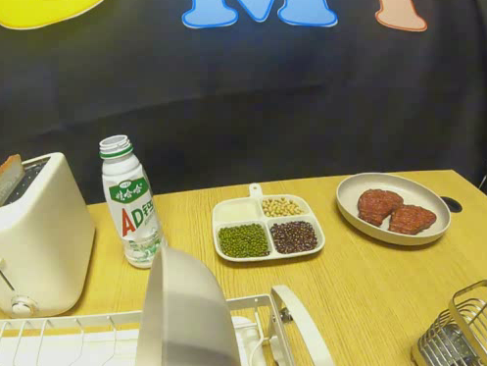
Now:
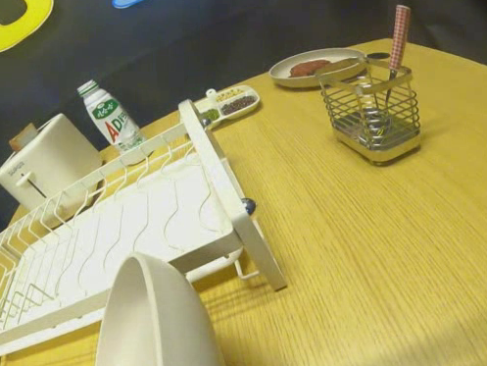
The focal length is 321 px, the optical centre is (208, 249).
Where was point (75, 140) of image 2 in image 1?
[71, 212]
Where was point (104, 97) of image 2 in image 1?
[134, 172]
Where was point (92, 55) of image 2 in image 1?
[126, 75]
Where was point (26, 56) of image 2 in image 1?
[49, 47]
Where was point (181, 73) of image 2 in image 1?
[217, 138]
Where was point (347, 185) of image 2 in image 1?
out of view
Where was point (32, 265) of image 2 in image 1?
out of view
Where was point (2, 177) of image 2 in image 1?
out of view
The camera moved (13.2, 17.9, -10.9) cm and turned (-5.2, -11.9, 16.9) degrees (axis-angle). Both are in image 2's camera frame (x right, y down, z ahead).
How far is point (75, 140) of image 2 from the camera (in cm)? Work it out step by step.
Match in image 1: (71, 212)
Lens distortion: too large to triangulate
Depth by eye ≈ 55.7 cm
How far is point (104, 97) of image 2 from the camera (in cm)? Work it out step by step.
Match in image 1: (134, 172)
Lens distortion: too large to triangulate
Depth by eye ≈ 47.0 cm
